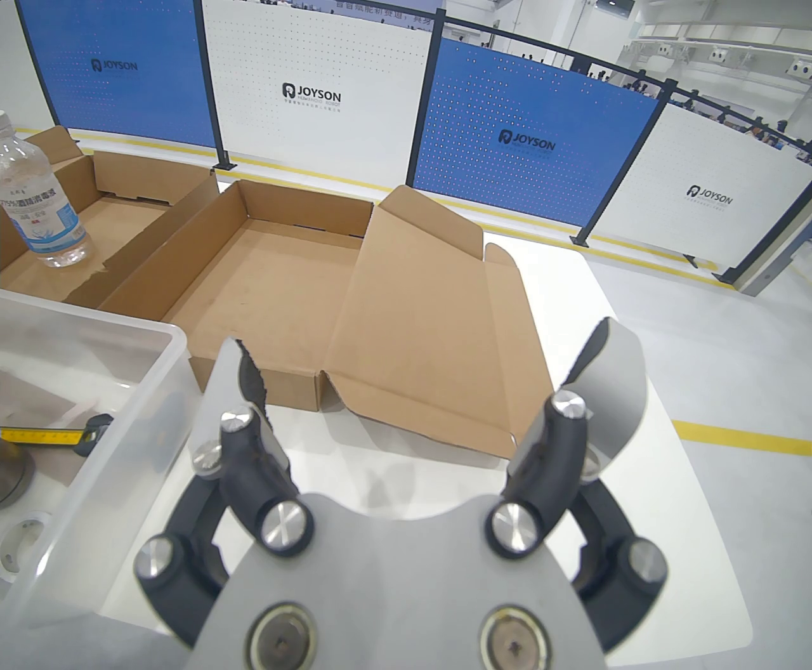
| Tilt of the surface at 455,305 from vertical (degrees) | 73 |
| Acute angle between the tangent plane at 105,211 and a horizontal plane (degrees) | 1 |
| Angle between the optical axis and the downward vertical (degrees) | 41 |
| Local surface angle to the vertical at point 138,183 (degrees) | 20 |
